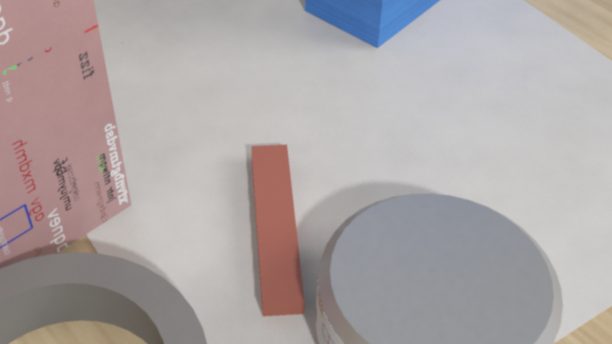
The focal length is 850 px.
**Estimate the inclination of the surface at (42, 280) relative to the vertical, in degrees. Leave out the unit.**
90

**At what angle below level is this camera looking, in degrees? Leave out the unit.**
46

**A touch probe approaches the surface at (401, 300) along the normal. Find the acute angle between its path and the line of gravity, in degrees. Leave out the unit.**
0

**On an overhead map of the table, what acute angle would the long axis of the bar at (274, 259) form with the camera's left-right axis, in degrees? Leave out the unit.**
85

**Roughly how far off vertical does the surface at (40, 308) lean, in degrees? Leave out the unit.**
0

